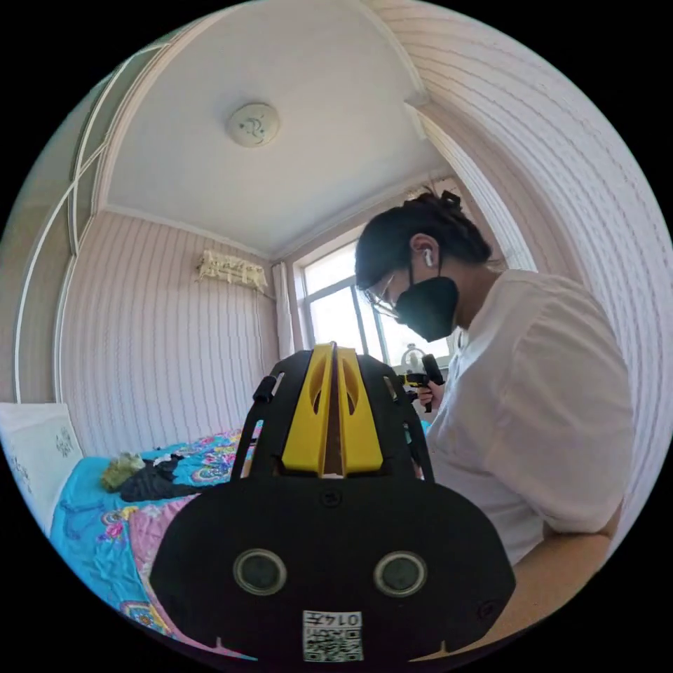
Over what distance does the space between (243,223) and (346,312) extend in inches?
85.88

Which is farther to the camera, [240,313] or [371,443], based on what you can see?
[240,313]

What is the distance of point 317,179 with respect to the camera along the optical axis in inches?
84.20

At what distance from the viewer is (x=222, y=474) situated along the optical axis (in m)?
1.153

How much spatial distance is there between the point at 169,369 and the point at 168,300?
0.870 metres

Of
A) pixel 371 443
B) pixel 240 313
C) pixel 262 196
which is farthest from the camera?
pixel 240 313

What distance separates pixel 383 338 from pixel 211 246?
2.975 m

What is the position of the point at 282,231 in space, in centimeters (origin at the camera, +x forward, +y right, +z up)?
(300.8, -100.2, 192.9)

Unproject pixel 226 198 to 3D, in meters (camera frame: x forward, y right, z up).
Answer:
(1.936, -1.520, 1.936)

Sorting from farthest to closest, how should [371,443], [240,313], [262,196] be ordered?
[240,313], [262,196], [371,443]

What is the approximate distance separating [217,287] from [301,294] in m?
1.464

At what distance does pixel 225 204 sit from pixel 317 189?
4.323ft

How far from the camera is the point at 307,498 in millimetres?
45

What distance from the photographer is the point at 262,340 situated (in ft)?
10.137

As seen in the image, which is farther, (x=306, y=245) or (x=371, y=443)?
(x=306, y=245)

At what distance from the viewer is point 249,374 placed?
277.2 cm

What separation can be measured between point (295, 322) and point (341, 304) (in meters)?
0.844

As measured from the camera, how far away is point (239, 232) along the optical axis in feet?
8.704

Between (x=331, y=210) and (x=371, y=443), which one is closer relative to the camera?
(x=371, y=443)

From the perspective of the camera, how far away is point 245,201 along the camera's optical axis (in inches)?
84.09

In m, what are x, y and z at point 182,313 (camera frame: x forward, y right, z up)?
(2.043, -2.026, 0.393)

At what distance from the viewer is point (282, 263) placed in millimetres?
3373

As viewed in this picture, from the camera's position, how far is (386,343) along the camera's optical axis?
2656mm
